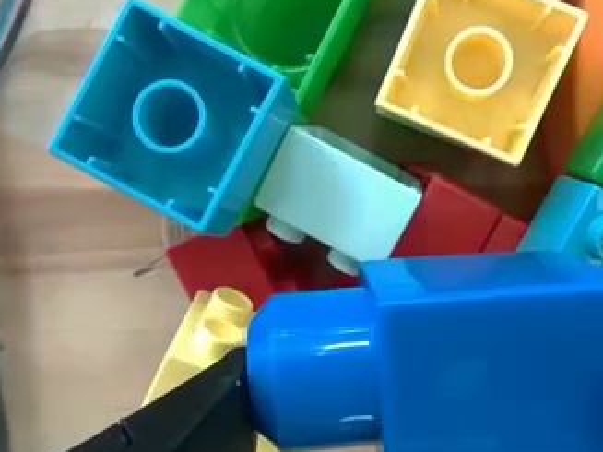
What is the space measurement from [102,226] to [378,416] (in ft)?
0.404

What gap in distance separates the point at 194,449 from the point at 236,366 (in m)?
0.023

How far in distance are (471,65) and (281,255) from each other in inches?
2.73

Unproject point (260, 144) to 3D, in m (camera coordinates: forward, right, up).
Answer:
(0.118, -0.007, 0.015)

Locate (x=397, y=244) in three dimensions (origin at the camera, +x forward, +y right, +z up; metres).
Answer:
(0.136, 0.022, -0.004)

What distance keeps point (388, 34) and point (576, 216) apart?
0.079 meters

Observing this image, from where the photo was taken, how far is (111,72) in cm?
11.8

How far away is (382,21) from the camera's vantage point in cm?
16.5

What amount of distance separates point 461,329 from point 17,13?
15.8 centimetres

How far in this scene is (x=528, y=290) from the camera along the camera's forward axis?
0.084 m

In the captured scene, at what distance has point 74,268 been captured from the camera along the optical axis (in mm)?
190

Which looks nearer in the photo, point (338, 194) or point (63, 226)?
point (338, 194)

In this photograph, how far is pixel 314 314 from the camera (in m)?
0.097

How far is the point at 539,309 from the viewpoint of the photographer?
0.084 metres

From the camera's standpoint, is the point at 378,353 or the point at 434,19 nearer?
the point at 378,353

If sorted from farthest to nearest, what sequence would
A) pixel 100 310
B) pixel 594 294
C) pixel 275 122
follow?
pixel 100 310, pixel 275 122, pixel 594 294

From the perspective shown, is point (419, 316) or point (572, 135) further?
point (572, 135)

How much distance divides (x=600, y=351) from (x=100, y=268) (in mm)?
148

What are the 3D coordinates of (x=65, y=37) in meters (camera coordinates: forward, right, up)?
(0.180, -0.065, 0.052)

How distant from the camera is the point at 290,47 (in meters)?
0.155

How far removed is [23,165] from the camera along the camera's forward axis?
0.613ft

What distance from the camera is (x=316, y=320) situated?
0.095 meters

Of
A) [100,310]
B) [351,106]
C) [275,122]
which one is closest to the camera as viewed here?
[275,122]
